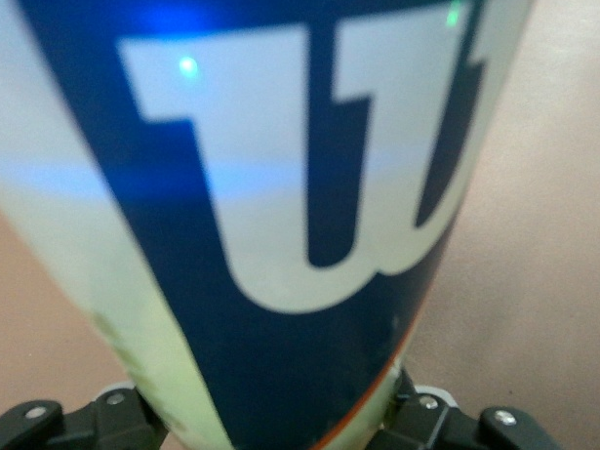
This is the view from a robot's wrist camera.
| pixel 276,187 observed depth | 5 centimetres |
| pixel 572,76 camera distance | 46 centimetres |
| camera range to pixel 436,445 | 9 centimetres |
| range to pixel 539,388 | 19 centimetres |
| pixel 150,315 observed depth | 6 centimetres |
| distance camera to pixel 516,345 | 21 centimetres |
| true distance pixel 150,315 to pixel 436,445 | 7 centimetres |
